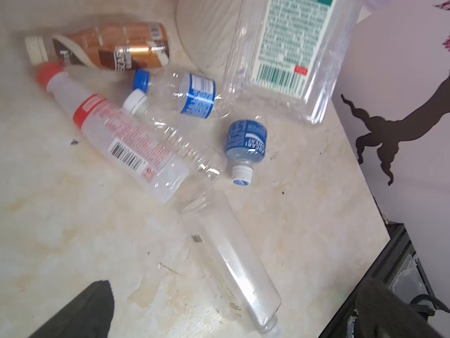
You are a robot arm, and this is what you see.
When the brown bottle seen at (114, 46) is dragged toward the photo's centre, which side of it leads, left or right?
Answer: Right.
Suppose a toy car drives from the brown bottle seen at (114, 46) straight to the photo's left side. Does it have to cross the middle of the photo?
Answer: No.
